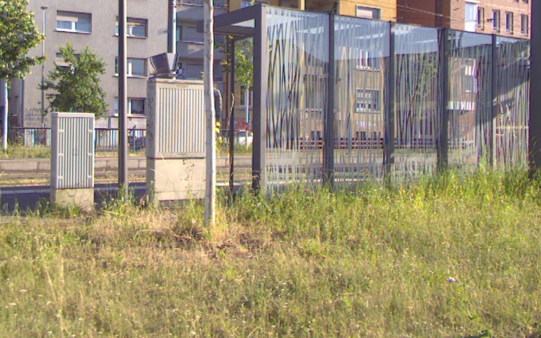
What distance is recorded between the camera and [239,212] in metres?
6.93

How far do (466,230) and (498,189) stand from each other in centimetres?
230

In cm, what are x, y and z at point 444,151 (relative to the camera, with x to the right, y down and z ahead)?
(279, -30, 977)

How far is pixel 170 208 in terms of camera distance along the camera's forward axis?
21.8 feet

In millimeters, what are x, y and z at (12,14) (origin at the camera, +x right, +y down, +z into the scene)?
(-8899, -5110, 17853)

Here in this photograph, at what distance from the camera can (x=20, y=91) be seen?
34.4 meters

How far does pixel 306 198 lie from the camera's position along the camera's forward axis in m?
7.82

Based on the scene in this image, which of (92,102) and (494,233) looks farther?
(92,102)

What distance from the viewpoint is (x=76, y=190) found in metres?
6.42

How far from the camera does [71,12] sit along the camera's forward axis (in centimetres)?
3576

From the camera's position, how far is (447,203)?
811 cm

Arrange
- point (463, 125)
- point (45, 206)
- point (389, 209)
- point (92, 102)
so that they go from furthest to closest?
1. point (92, 102)
2. point (463, 125)
3. point (389, 209)
4. point (45, 206)

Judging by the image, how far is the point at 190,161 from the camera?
7225mm

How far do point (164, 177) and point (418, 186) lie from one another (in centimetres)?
355

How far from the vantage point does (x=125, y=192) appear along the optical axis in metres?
7.83

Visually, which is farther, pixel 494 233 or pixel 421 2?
pixel 421 2

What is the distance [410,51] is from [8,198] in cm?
647

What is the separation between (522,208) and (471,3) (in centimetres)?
5293

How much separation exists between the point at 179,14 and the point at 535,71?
34.4 metres

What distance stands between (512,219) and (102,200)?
5.03 m

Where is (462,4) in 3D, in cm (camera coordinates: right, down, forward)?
(1826, -1541, 5647)

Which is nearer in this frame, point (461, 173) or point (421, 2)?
point (461, 173)

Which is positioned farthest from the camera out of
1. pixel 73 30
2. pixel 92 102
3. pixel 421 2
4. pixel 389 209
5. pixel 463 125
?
pixel 421 2
